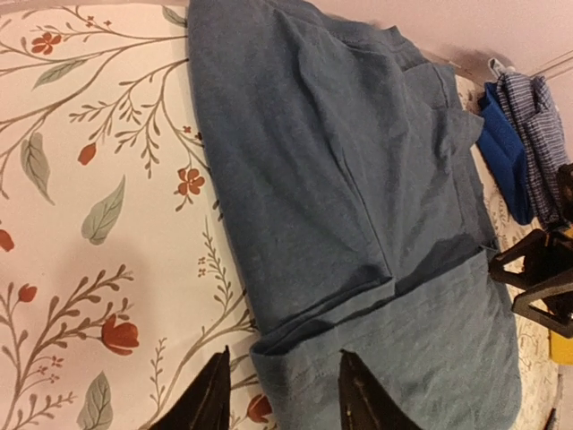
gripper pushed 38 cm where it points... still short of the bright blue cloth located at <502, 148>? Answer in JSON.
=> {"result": false}
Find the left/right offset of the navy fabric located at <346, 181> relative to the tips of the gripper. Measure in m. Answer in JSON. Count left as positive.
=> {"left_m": -0.034}
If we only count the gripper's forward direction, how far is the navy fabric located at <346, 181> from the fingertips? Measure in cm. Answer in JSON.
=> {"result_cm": 9.5}
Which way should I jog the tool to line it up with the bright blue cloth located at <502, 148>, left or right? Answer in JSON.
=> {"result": "right"}
